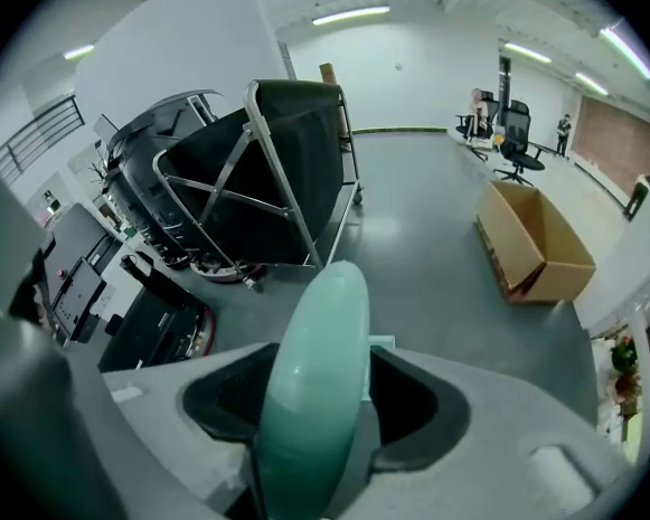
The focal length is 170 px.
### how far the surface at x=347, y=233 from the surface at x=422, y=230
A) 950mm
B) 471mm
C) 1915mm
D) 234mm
B

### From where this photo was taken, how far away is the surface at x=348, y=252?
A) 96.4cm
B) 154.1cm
A

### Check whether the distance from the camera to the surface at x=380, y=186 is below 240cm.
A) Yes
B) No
A

